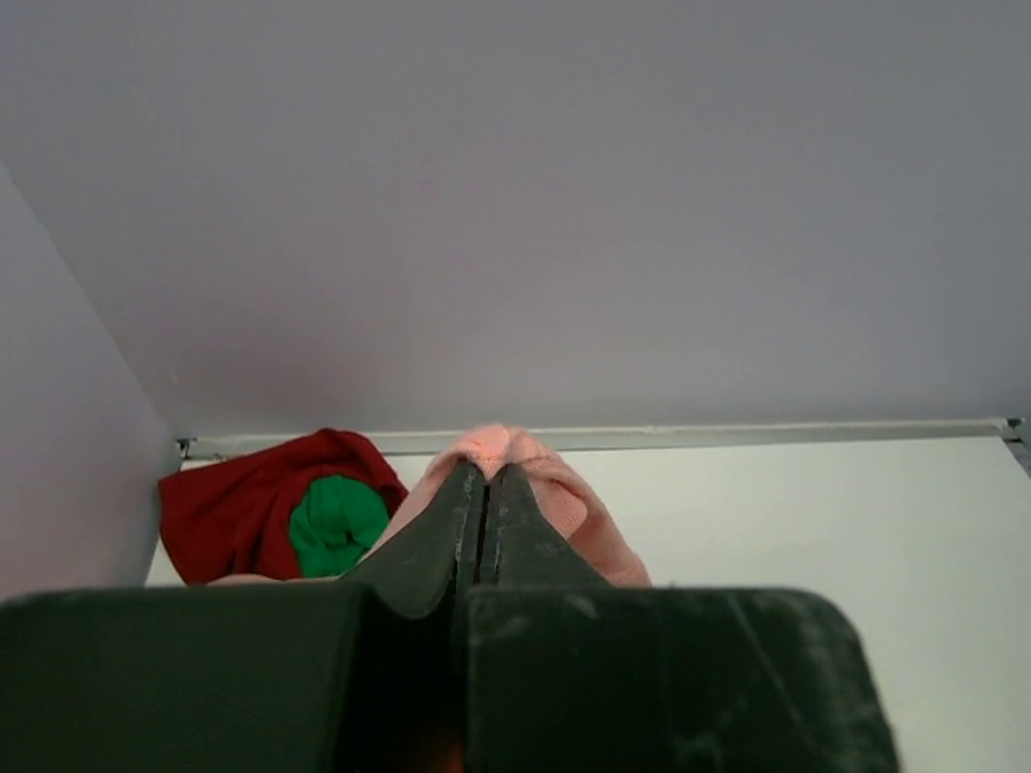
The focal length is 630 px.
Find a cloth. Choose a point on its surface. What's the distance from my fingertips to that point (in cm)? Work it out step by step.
Where the fingertips would meet: at (495, 464), depth ≈ 14.9 cm
Cloth: at (339, 522), depth ≈ 63.6 cm
Ahead = object depth - fingertip depth = 63.6 - 14.9 = 48.7 cm
Right of the fingertips ≈ -17.7 cm
Down from the fingertips ≈ 11.2 cm
Total distance = √(ahead² + right² + down²) = √(48.7² + (-17.7)² + 11.2²) = 53.0 cm
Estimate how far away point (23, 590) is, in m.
0.527
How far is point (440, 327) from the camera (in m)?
0.692
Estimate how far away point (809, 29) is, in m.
0.479
